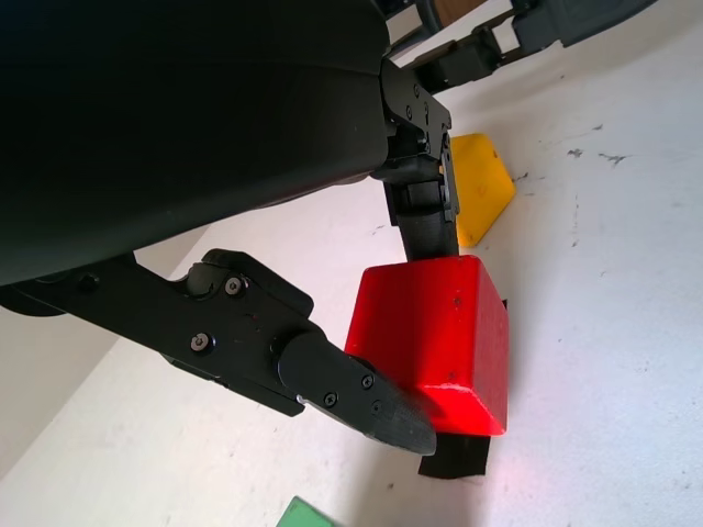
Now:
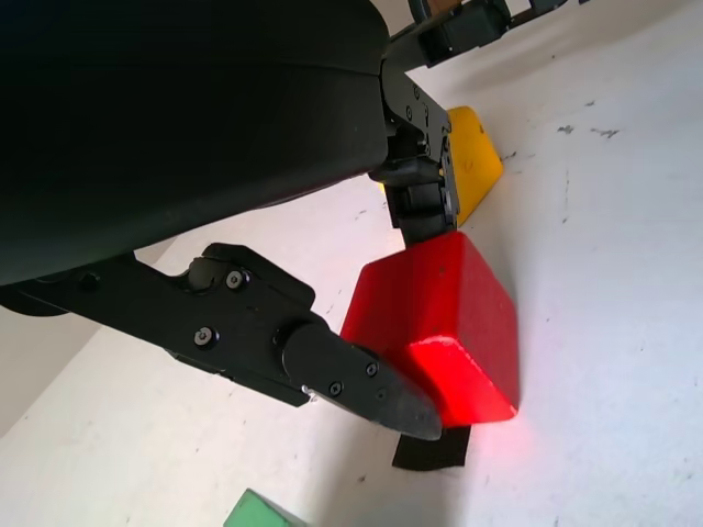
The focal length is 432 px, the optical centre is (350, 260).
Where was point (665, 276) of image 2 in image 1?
[666, 301]
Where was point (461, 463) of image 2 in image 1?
[482, 472]
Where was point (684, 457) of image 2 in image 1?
[682, 469]
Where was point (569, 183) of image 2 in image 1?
[578, 207]
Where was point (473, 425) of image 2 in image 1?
[489, 437]
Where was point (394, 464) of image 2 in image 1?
[420, 473]
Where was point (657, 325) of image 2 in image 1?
[659, 348]
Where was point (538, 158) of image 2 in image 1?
[549, 181]
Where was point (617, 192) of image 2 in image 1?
[623, 218]
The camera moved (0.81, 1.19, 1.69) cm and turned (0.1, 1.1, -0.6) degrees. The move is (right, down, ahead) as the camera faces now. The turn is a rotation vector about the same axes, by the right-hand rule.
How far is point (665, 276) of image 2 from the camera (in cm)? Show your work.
In image 1: (666, 301)
Lens distortion: small
Corrected for the turn = (666, 301) rotated by (-0.1, -1.1, 0.6) degrees = (653, 304)
Parallax in y = 304 - 276 = 28 px
Pixels from centre = 304 - 260 = 44 px
Depth = (focal length * move down - pixels from centre * move ahead) / parallax = (432 * 1.19 - 44 * 1.69) / 28 = (514.08 - 74.36) / 28 = 439.72 / 28 = 15.7 cm
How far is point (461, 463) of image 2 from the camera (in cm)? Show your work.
In image 1: (482, 472)
Lens distortion: small
Corrected for the turn = (482, 472) rotated by (-0.1, -1.1, 0.6) degrees = (471, 473)
Parallax in x = 471 - 461 = 10 px
Pixels from centre = 471 - 350 = 121 px
Depth = (focal length * move right - pixels from centre * move ahead) / parallax = (432 * 0.81 - 121 * 1.69) / 10 = (349.92 - 204.49) / 10 = 145.43 / 10 = 14.5 cm
